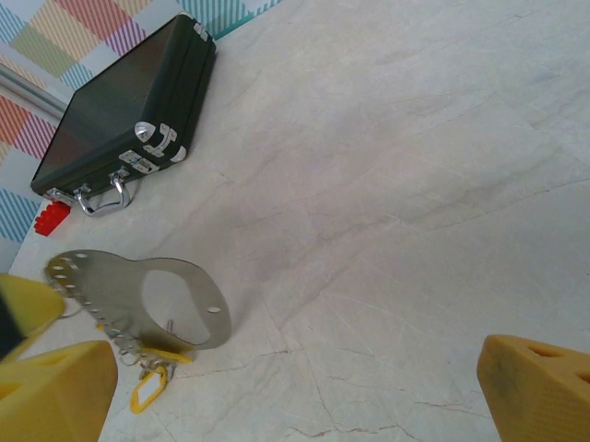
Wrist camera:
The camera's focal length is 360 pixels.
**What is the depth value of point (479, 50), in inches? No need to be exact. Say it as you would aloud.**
Ten inches

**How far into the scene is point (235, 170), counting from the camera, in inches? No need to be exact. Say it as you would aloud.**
Fourteen inches

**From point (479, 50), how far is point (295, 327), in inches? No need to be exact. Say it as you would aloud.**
Nine inches

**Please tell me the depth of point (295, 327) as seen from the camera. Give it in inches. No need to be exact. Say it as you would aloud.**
Ten inches

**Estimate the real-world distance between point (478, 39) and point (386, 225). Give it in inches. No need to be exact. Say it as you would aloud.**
Six inches

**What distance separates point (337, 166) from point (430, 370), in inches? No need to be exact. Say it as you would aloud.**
Six inches

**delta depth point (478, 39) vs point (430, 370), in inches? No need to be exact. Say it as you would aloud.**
Three inches

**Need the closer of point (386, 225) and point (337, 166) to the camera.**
Point (386, 225)

